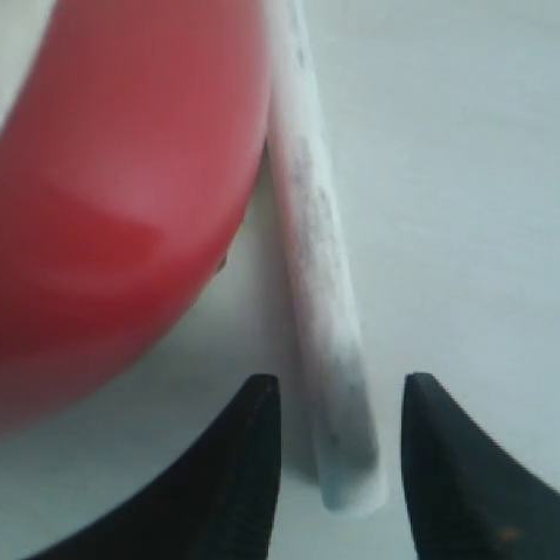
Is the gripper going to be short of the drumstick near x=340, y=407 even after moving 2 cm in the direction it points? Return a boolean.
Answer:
false
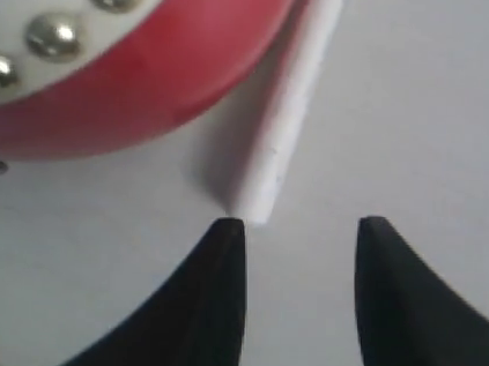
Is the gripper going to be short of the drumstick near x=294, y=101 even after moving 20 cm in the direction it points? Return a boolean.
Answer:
false
